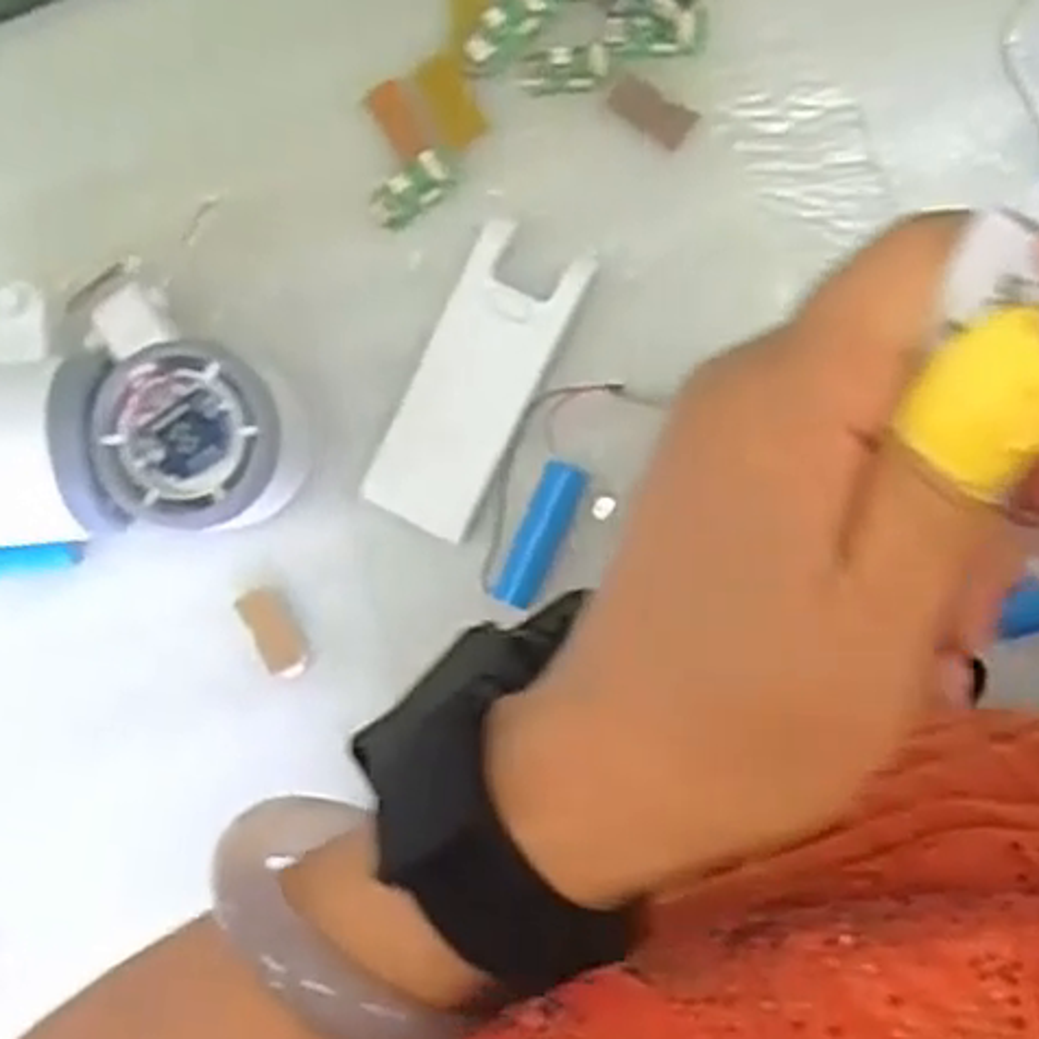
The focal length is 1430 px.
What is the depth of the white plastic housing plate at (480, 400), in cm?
46.9
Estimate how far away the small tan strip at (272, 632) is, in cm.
48.8
